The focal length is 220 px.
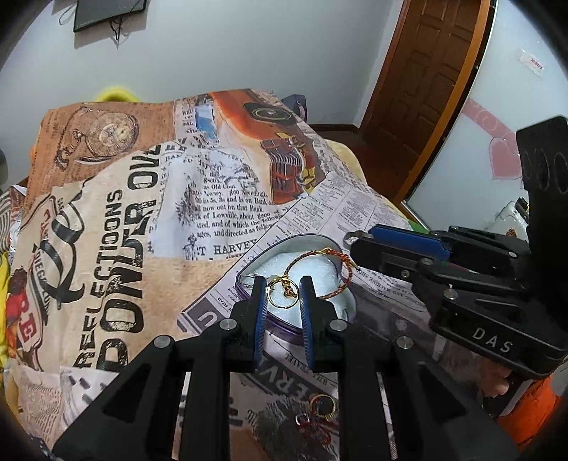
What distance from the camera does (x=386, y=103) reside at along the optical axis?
5.182 ft

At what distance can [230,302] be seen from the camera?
0.614 ft

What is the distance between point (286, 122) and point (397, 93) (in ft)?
5.23

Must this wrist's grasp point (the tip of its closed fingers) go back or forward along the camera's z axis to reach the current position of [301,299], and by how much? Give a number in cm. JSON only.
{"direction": "back", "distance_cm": 2.5}

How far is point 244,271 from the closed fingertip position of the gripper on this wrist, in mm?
57

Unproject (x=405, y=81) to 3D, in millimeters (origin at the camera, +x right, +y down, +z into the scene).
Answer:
(1016, -1249, 1321)

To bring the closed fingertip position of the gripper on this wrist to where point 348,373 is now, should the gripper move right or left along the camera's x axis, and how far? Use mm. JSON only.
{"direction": "right", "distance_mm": 20}

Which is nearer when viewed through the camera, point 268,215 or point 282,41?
point 268,215

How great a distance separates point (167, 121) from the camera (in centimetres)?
46.4

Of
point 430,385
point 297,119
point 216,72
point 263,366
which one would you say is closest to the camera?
point 430,385

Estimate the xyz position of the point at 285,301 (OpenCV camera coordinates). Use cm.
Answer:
(0.0, 5.7, 16.6)

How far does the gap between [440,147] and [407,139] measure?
776mm

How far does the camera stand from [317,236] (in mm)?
211

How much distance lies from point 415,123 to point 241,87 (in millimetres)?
1380

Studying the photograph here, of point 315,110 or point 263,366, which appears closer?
point 263,366

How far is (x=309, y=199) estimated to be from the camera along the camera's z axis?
0.29 meters

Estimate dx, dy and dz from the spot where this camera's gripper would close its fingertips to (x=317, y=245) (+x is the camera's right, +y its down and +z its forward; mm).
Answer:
(31, -19, 76)

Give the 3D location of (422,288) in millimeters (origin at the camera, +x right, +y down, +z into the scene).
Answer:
(64, 28, 85)

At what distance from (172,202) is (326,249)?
164 millimetres

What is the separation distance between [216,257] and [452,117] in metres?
1.18

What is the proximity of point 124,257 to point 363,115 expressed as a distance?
2243mm

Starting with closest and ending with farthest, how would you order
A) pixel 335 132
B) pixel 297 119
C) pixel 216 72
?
pixel 297 119, pixel 216 72, pixel 335 132

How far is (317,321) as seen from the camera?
0.272ft

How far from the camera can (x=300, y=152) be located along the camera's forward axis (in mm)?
390

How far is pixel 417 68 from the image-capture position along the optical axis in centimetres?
116.6

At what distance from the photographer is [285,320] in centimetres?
15.0

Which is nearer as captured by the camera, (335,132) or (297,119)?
(297,119)
